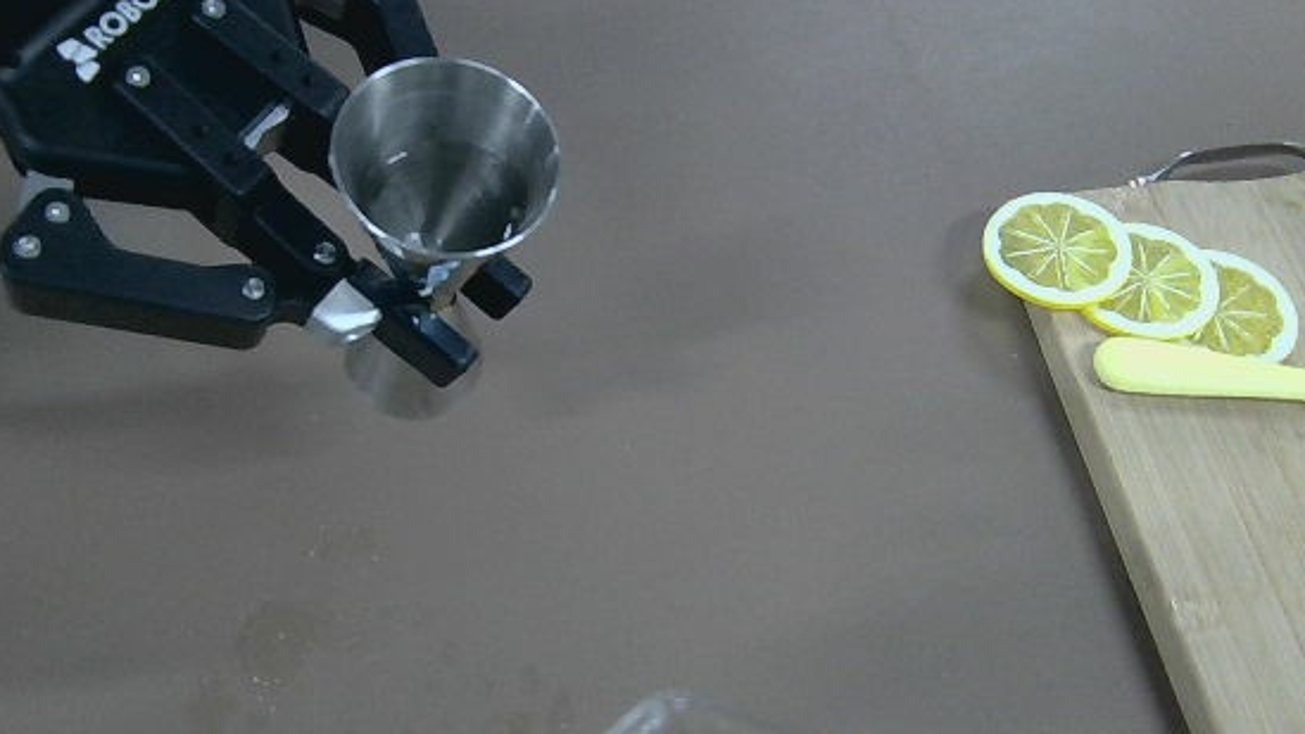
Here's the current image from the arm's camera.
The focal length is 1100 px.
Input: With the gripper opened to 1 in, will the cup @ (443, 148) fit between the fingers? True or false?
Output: false
